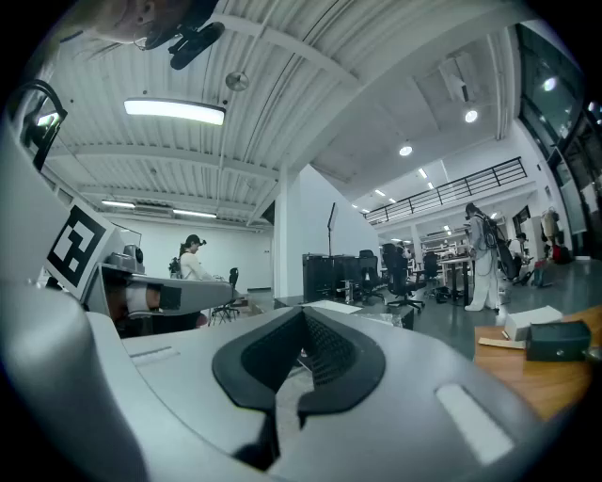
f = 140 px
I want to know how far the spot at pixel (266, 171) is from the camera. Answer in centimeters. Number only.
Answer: 231.7
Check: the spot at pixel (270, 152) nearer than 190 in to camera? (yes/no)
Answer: yes
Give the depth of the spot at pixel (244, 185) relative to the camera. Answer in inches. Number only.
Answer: 111.7
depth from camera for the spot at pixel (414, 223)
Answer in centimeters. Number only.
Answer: 488.5
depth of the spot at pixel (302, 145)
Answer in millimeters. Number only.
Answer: 1706
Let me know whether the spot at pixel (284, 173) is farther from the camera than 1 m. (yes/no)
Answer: yes
